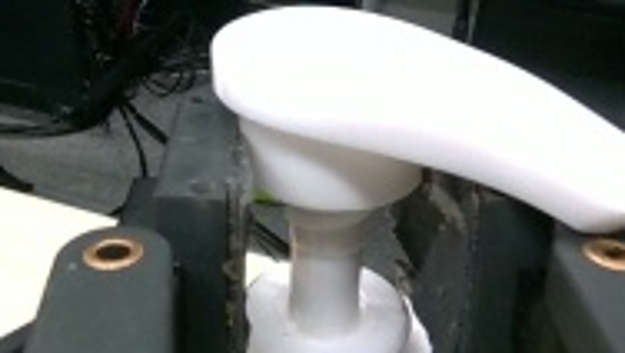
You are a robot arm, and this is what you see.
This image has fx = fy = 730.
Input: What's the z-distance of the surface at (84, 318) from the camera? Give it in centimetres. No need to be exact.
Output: 6
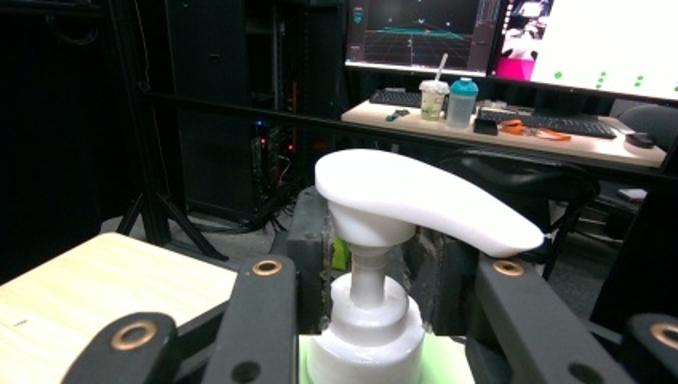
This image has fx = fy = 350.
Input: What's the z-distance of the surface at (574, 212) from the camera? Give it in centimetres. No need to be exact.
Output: 108
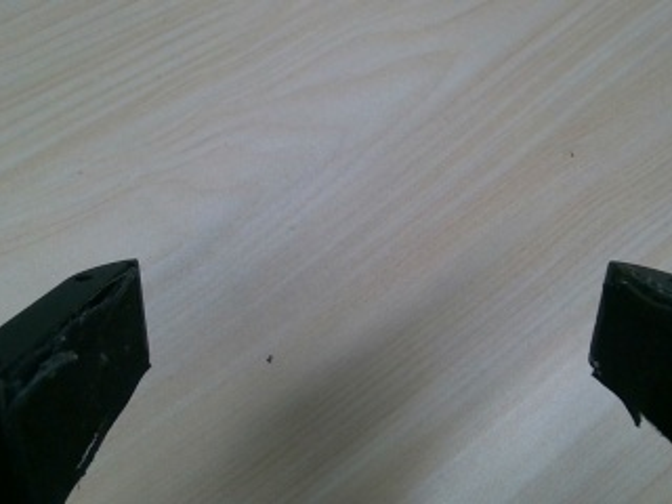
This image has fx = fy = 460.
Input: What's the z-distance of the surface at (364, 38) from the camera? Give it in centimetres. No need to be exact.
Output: 19
